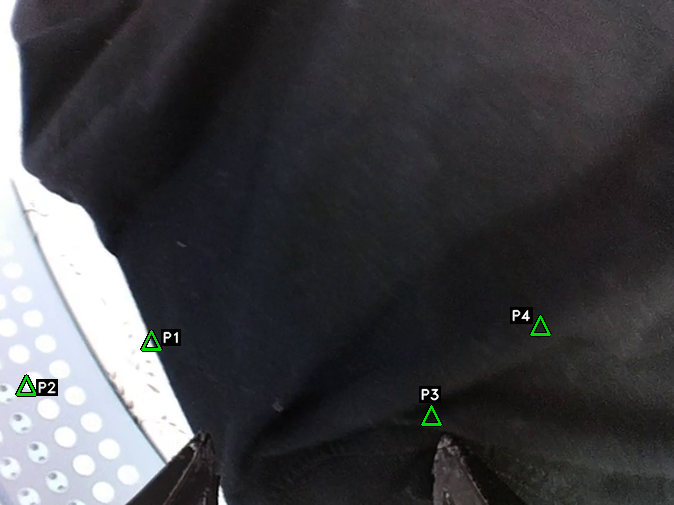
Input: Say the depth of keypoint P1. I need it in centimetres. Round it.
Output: around 13cm
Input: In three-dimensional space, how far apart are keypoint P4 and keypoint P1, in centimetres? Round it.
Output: around 12cm
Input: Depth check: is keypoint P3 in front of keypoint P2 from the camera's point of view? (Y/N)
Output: Y
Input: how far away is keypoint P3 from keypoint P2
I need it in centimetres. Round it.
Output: around 17cm
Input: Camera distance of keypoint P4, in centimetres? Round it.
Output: around 8cm
